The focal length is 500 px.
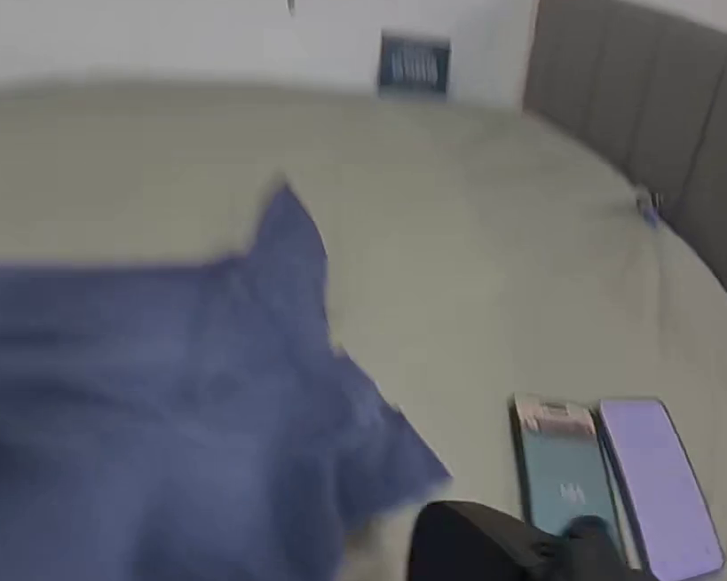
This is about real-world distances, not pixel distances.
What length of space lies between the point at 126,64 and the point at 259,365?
1060 millimetres

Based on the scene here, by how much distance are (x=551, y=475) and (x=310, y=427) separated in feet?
0.606

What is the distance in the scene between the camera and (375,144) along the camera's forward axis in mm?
799

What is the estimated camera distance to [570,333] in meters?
0.485

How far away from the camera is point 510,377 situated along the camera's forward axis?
43.0cm

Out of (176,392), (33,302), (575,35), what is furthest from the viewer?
(575,35)

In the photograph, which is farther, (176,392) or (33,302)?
(33,302)

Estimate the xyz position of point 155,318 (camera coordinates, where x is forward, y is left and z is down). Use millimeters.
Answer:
(383, 166, 24)

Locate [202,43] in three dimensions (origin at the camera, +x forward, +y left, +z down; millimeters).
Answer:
(1084, 352, -603)

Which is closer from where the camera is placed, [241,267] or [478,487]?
[478,487]

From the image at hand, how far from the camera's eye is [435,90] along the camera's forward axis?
123.6 centimetres

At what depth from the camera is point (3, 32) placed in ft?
3.108

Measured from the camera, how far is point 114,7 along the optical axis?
0.988 metres

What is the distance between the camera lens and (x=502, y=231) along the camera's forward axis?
2.004 ft

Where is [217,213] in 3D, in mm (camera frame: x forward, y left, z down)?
(551, 163, -88)

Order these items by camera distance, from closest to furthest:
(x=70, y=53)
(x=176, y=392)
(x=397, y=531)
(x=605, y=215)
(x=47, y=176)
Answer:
(x=397, y=531), (x=176, y=392), (x=47, y=176), (x=605, y=215), (x=70, y=53)

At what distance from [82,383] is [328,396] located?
6.98 inches

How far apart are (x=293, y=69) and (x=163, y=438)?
1067 mm

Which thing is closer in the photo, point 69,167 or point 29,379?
point 29,379

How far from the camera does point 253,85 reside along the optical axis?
41.60 inches

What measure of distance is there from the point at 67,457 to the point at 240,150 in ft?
1.786

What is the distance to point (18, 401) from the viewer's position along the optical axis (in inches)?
11.31

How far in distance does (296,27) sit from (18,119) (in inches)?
26.80
